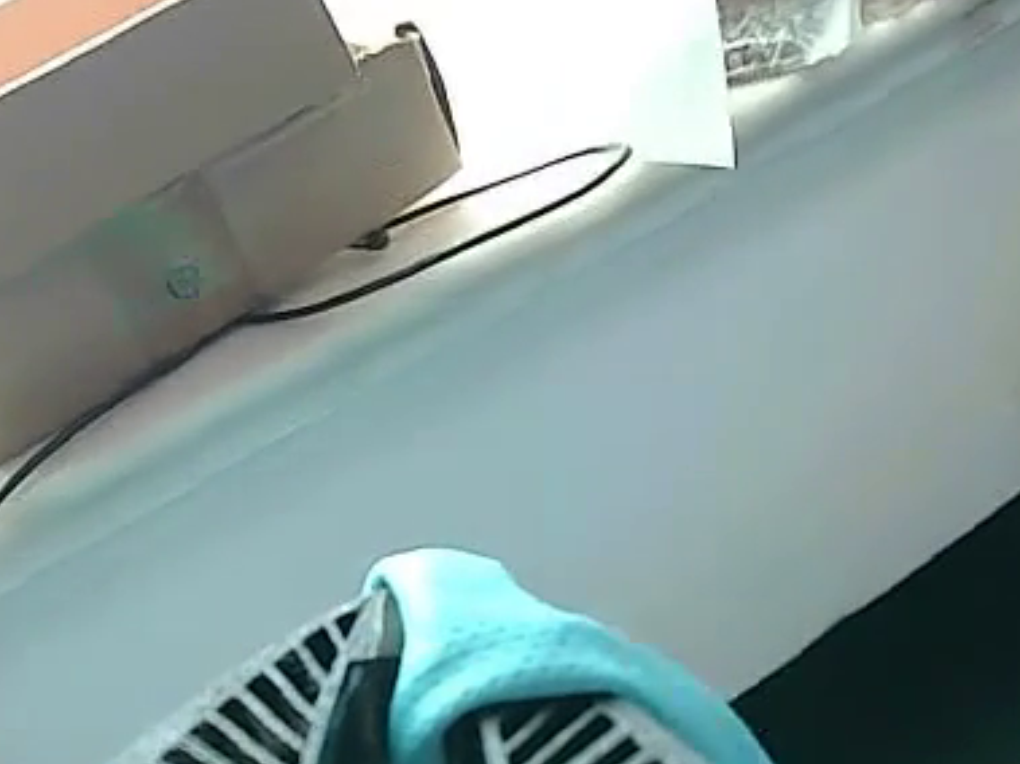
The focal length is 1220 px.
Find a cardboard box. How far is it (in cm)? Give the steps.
Location: (25, 254)
Edges: (57, 66), (214, 330)
Size in pixels = sqrt((214 - 57)**2 + (330 - 66)**2) = 307 px
Actual size ~ 8.6 cm
Distance = focal length * actual size / size in pixels = 1220 * 8.6 / 307 = 34.2 cm
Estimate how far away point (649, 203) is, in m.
0.39
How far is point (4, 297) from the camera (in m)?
0.33
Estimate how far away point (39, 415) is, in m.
0.35
